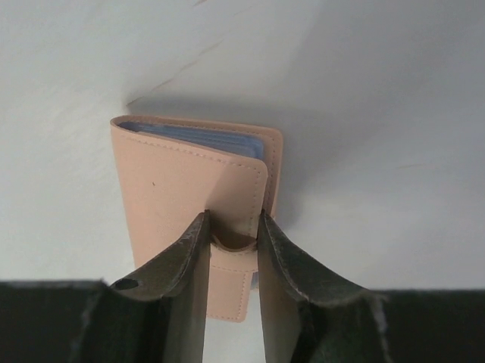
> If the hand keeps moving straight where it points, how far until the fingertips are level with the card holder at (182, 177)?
11 millimetres
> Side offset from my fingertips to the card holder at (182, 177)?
Left 23 millimetres
